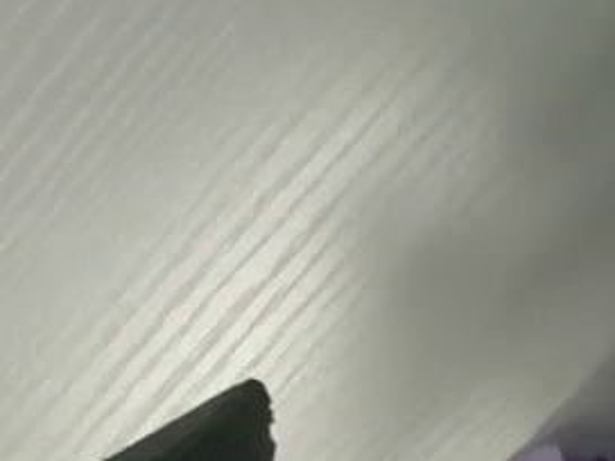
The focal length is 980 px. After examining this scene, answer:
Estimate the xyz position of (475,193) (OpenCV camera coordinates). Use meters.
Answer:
(0.034, -0.008, 0.195)

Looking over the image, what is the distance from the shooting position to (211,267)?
0.683 ft

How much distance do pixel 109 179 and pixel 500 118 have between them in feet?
0.26

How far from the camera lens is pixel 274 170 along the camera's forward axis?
8.02 inches

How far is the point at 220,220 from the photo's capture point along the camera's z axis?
207 millimetres

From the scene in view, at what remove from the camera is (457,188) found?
196mm

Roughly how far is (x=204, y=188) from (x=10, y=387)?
0.06 metres

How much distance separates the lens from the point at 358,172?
0.656 feet

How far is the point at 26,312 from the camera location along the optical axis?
217mm

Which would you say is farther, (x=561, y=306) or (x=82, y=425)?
(x=82, y=425)

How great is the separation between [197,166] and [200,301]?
2.7 cm

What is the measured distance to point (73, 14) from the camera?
0.21 meters

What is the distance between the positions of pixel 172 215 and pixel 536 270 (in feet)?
0.24

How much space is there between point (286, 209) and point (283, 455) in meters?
0.05

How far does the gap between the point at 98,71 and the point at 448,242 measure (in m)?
0.08

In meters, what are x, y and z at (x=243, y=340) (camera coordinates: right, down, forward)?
(-0.012, 0.023, 0.208)

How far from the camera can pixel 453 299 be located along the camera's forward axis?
0.20 m

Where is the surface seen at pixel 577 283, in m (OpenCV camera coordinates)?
(0.054, 0.011, 0.192)

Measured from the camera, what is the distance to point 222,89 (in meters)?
0.20
